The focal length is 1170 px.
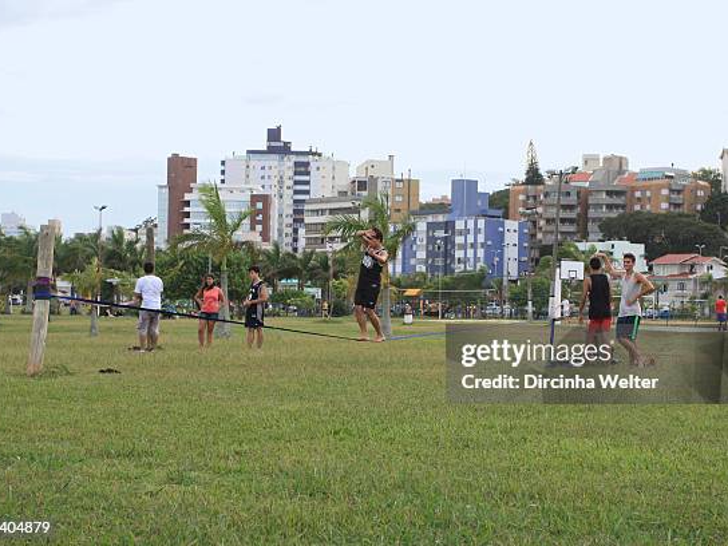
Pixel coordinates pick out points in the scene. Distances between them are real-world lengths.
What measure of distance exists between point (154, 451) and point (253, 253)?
29.4m

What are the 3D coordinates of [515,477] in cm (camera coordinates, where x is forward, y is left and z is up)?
(802, -104, -139)

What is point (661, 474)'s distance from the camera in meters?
8.21

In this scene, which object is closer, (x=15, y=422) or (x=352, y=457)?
(x=352, y=457)

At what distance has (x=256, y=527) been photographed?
6.45m

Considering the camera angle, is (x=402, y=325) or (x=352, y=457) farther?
(x=402, y=325)

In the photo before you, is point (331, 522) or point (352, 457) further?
point (352, 457)

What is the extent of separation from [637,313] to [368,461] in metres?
9.72

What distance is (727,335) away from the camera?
22016 millimetres

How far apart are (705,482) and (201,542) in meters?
3.59

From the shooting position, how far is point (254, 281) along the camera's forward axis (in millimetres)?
23078

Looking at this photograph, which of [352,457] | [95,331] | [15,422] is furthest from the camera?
[95,331]

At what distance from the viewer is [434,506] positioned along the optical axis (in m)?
6.99

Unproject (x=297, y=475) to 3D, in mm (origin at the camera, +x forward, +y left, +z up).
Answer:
(7972, 449, -1376)

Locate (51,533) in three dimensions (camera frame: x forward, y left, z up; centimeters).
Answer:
(624, 166, -138)

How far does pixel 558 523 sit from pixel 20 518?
299cm

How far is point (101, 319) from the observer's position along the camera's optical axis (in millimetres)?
66854

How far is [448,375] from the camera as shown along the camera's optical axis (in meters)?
13.7

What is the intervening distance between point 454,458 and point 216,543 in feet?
10.2

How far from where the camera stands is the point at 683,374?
52.0 ft

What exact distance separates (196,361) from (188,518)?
44.4 feet

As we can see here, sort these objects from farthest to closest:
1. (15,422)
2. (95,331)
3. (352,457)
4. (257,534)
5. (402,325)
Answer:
(402,325) → (95,331) → (15,422) → (352,457) → (257,534)

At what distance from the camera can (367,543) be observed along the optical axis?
6133mm
